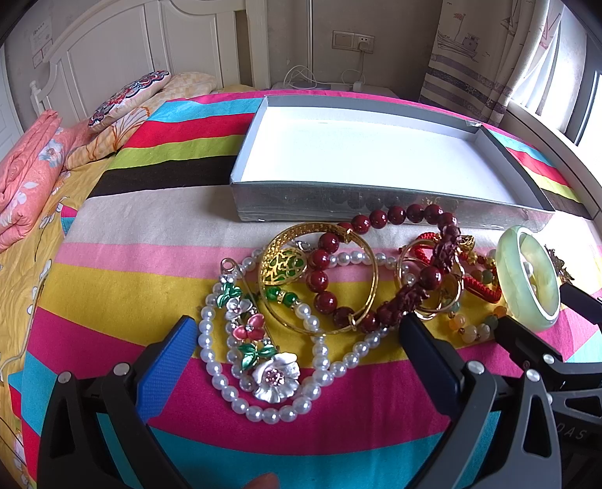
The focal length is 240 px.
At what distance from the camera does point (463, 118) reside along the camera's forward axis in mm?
329

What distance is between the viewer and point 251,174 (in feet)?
0.57

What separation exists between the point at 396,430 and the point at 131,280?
0.571ft

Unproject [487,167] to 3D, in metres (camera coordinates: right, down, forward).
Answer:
(0.223, -0.094, 0.213)

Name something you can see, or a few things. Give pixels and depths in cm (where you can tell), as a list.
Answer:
- pearl necklace (221, 380)
- flower brooch (274, 378): 8.8 cm
- pale green jade bangle (528, 283)
- gold bangle (372, 267)
- empty silver box (237, 169): 13.9 cm
- patterned pillow (131, 95): 53.7 cm

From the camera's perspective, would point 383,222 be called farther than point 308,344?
Yes

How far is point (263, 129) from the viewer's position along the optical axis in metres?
0.22

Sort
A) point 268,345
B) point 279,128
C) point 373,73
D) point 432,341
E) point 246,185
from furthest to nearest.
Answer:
point 373,73 → point 279,128 → point 246,185 → point 268,345 → point 432,341

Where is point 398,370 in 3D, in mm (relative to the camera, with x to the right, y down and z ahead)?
(47, 61, 98)

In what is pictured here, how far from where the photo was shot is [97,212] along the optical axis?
0.17 m

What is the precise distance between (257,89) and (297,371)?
1048 millimetres

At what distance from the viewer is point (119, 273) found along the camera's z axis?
0.13 m

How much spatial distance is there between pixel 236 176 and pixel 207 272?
0.193 ft

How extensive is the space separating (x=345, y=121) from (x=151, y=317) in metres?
0.26

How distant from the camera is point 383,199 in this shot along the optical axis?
5.36 inches

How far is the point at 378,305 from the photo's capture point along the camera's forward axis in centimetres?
12.0

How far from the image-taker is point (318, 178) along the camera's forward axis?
0.587ft

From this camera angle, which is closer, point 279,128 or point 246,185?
point 246,185
